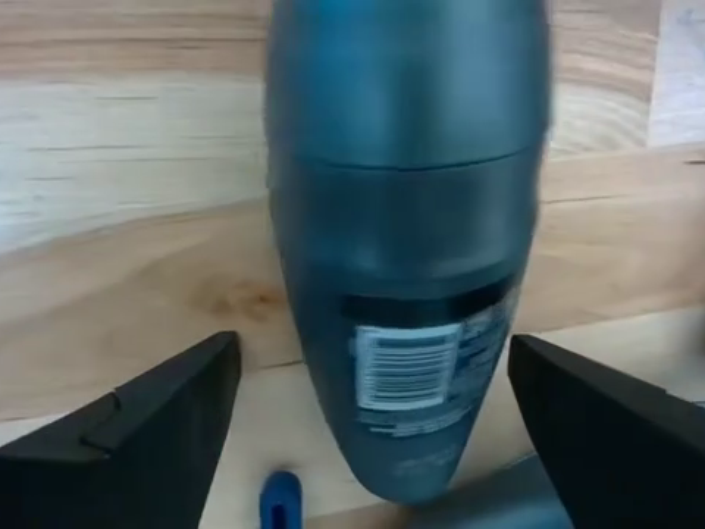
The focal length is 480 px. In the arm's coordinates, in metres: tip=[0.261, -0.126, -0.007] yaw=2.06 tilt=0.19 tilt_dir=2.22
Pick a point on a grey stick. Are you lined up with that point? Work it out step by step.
Grey stick: at (404, 221)
Going straight down, the gripper lands at: (375, 352)
Offset right in the image ≈ -0.003 m
Offset up in the image ≈ 0.037 m
Image right, in the arm's axes = (cos(yaw), sin(yaw)) = (cos(2.06), sin(2.06)) = (-0.470, 0.883)
Image up, in the arm's axes = (-sin(yaw), cos(yaw)) = (-0.883, -0.470)
Move = offset right × image right + offset up × image up = -0.003 × (-0.470, 0.883) + 0.037 × (-0.883, -0.470) = (-0.031, -0.020) m
New position = tip + move = (0.261, -0.126) + (-0.031, -0.020) = (0.230, -0.146) m
Distance to move = √((-0.031)² + (-0.020)²) = 0.037 m
Lined up (within 0.02 m)? 0.037 ≥ 0.02, so no
